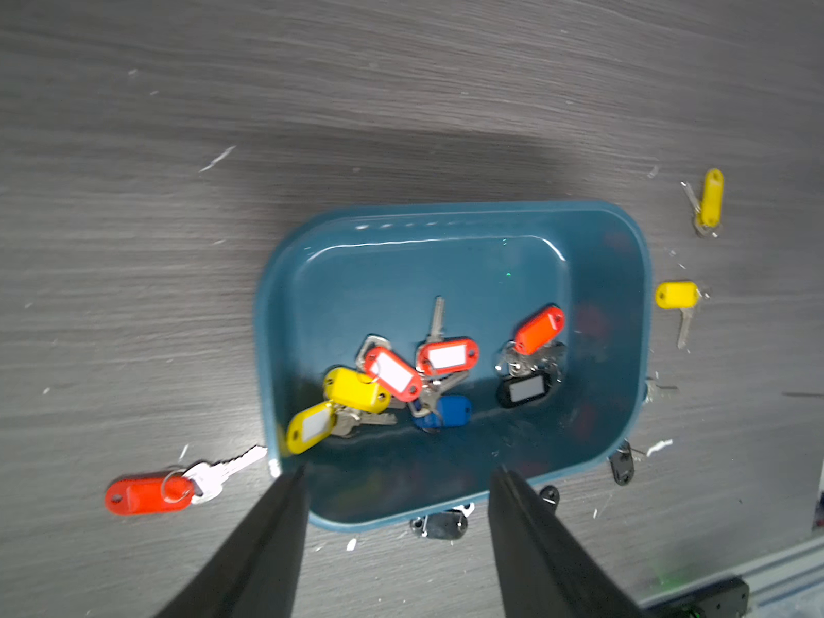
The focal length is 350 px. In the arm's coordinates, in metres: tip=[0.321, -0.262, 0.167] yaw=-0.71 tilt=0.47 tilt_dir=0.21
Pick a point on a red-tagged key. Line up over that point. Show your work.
Red-tagged key: at (388, 370)
Going straight down, the gripper lands at: (324, 359)
Gap right in the image ≈ 0.043 m
Gap up in the image ≈ -0.010 m
Image right, in the arm's axes = (cos(yaw), sin(yaw)) = (cos(-0.71), sin(-0.71)) = (0.758, -0.652)
Image up, in the arm's axes = (-sin(yaw), cos(yaw)) = (0.652, 0.758)
Move = gap right × image right + gap up × image up = 0.043 × (0.758, -0.652) + (-0.010) × (0.652, 0.758) = (0.026, -0.036) m
Target = tip + move = (0.321, -0.262) + (0.026, -0.036) = (0.347, -0.298) m
Distance to move = √(0.026² + (-0.036)²) = 0.044 m
Lined up to begin with (within 0.02 m)? 0.044 ≥ 0.02, so no
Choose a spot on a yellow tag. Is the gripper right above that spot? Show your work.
Yellow tag: at (350, 387)
Going straight down, the gripper lands at: (324, 359)
Gap right in the image ≈ 0.015 m
Gap up in the image ≈ -0.017 m
Image right, in the arm's axes = (cos(yaw), sin(yaw)) = (cos(-0.71), sin(-0.71)) = (0.758, -0.652)
Image up, in the arm's axes = (-sin(yaw), cos(yaw)) = (0.652, 0.758)
Move = gap right × image right + gap up × image up = 0.015 × (0.758, -0.652) + (-0.017) × (0.652, 0.758) = (0.000, -0.023) m
Target = tip + move = (0.321, -0.262) + (0.000, -0.023) = (0.321, -0.285) m
Distance to move = √(0.000² + (-0.023)²) = 0.023 m
Lined up (within 0.02 m)? 0.023 ≥ 0.02, so no
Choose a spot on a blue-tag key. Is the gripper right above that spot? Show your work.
Blue-tag key: at (453, 413)
Going straight down, the gripper lands at: (324, 359)
Gap right in the image ≈ 0.093 m
Gap up in the image ≈ -0.045 m
Image right, in the arm's axes = (cos(yaw), sin(yaw)) = (cos(-0.71), sin(-0.71)) = (0.758, -0.652)
Image up, in the arm's axes = (-sin(yaw), cos(yaw)) = (0.652, 0.758)
Move = gap right × image right + gap up × image up = 0.093 × (0.758, -0.652) + (-0.045) × (0.652, 0.758) = (0.041, -0.095) m
Target = tip + move = (0.321, -0.262) + (0.041, -0.095) = (0.362, -0.357) m
Distance to move = √(0.041² + (-0.095)²) = 0.103 m
Lined up (within 0.02 m)? 0.103 ≥ 0.02, so no
